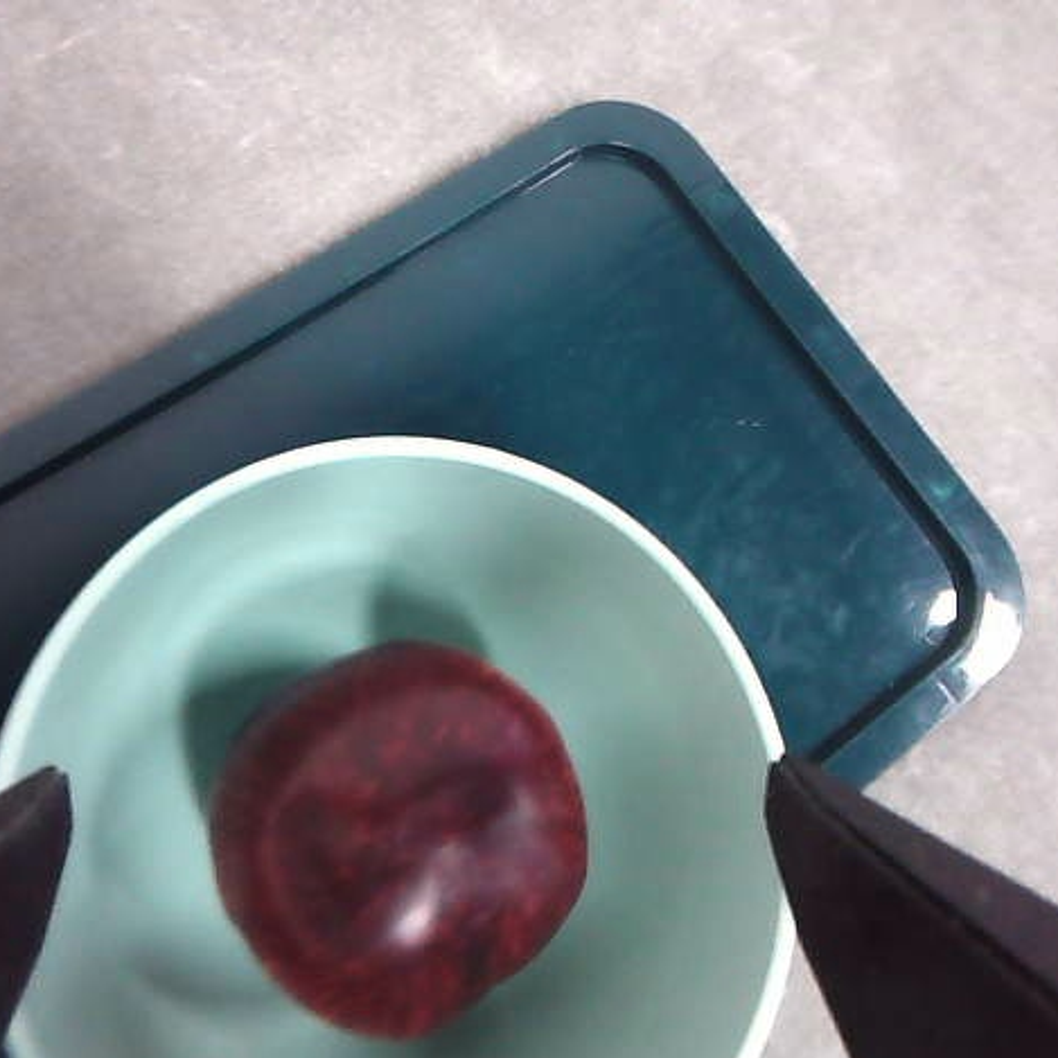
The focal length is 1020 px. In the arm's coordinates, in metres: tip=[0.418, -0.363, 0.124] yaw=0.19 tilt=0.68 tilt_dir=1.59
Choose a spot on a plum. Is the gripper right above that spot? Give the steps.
Plum: pixel (400, 842)
Where the gripper would land: (402, 806)
Gap right in the image ≈ -0.001 m
Gap up in the image ≈ -0.005 m
Image right, in the arm's axes = (cos(yaw), sin(yaw)) = (cos(0.19), sin(0.19)) = (0.982, 0.189)
Image up, in the arm's axes = (-sin(yaw), cos(yaw)) = (-0.189, 0.982)
Move = gap right × image right + gap up × image up = -0.001 × (0.982, 0.189) + (-0.005) × (-0.189, 0.982) = (0.000, -0.005) m
Target = tip + move = (0.418, -0.363) + (0.000, -0.005) = (0.418, -0.368) m
Length of the move = √(0.000² + (-0.005)²) = 0.005 m
Lined up (within 0.02 m)? 0.005 < 0.02, so yes
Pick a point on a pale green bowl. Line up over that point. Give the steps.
Pale green bowl: pixel (632, 655)
Where the gripper would land: (402, 806)
Gap right in the image ≈ 0.042 m
Gap up in the image ≈ 0.027 m
Image right, in the arm's axes = (cos(yaw), sin(yaw)) = (cos(0.19), sin(0.19)) = (0.982, 0.189)
Image up, in the arm's axes = (-sin(yaw), cos(yaw)) = (-0.189, 0.982)
Move = gap right × image right + gap up × image up = 0.042 × (0.982, 0.189) + 0.027 × (-0.189, 0.982) = (0.036, 0.034) m
Target = tip + move = (0.418, -0.363) + (0.036, 0.034) = (0.454, -0.329) m
Length of the move = √(0.036² + 0.034²) = 0.050 m
Already lined up (within 0.02 m)? 0.050 ≥ 0.02, so no
